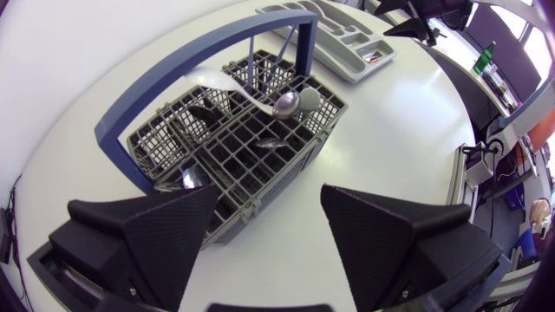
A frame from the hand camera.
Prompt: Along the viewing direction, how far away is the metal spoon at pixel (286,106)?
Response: 16.3 centimetres

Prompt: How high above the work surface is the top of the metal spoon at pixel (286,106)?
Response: 20.4 centimetres

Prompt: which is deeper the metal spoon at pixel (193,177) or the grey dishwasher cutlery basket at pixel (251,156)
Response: The grey dishwasher cutlery basket

